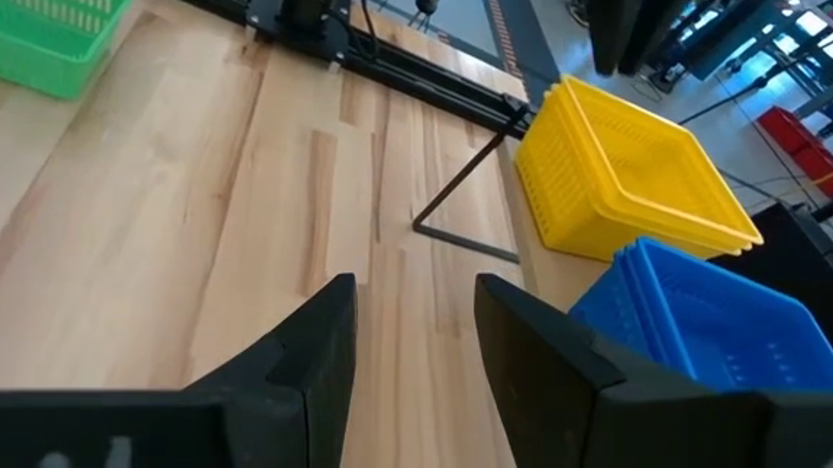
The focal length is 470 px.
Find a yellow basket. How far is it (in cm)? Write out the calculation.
Position in the image: (575, 164)
Endpoints: (522, 144), (749, 248)
Size in the image = √((749 - 522)² + (248 - 144)²) = 250 px
Real size ≈ 17.1 cm
Depth = focal length · real size / size in the image = 470 · 17.1 / 250 = 32.1 cm
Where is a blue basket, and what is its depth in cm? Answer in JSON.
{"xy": [691, 315], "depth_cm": 29.9}
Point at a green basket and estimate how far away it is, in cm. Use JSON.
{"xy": [19, 16], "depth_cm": 41.8}
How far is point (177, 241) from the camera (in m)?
0.37
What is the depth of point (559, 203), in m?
0.32
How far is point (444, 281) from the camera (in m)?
0.47
